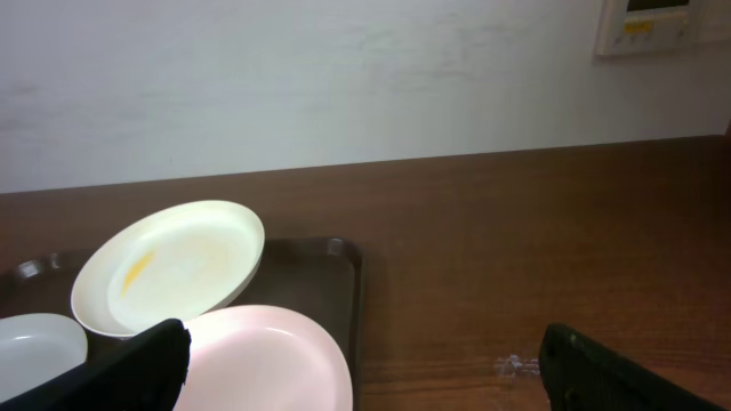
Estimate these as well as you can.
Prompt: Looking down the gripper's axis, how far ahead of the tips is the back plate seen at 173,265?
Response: Roughly 27 cm.

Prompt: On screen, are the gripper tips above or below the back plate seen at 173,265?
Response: In the 2D image, the gripper tips are below the back plate seen at 173,265.

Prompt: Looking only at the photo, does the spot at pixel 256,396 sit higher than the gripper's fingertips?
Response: No.

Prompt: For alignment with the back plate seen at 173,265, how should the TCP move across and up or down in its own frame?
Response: The gripper should go 21 cm left and 16 cm down.

